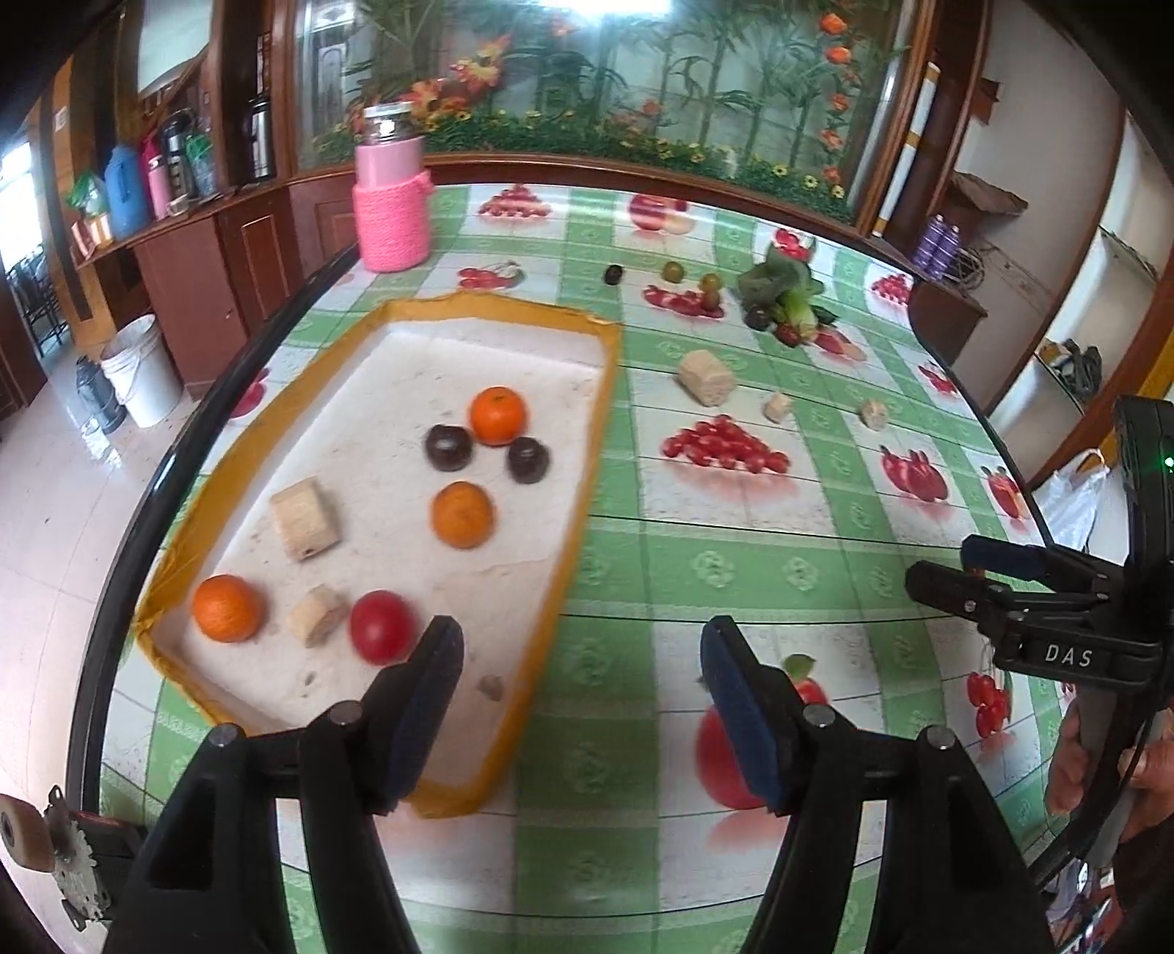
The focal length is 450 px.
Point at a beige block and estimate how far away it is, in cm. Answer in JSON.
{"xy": [706, 377], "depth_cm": 29.4}
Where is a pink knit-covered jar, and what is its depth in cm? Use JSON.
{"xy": [391, 206], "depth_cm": 33.6}
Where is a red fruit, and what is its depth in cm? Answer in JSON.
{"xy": [380, 626], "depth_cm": 16.6}
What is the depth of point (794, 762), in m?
0.064
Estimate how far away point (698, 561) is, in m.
0.236
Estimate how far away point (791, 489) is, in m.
0.278
